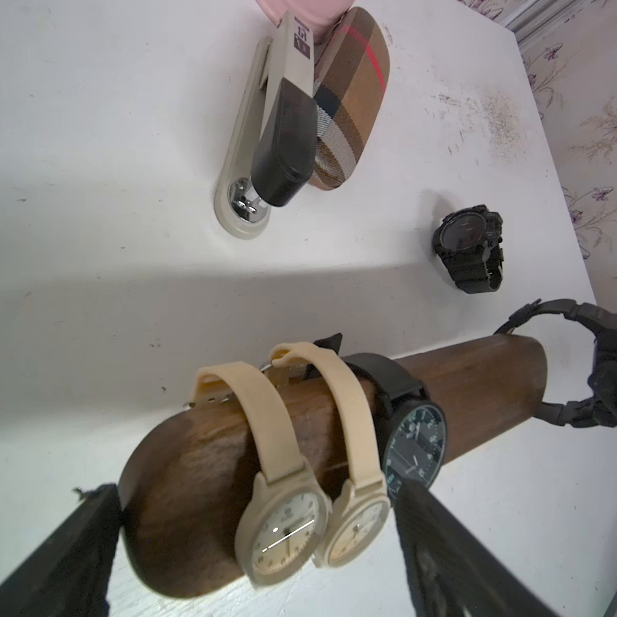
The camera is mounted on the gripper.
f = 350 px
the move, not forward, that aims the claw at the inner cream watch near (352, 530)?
Right by 1.2 inches; down by 1.2 inches.

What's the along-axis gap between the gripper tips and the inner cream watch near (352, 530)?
0.4 inches.

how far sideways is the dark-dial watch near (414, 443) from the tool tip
Right by 2.3 inches.

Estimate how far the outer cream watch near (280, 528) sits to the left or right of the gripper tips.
Right by 0.2 inches.

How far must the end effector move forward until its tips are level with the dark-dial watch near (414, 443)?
1.3 inches.

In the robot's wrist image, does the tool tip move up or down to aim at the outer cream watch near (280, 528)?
Down.

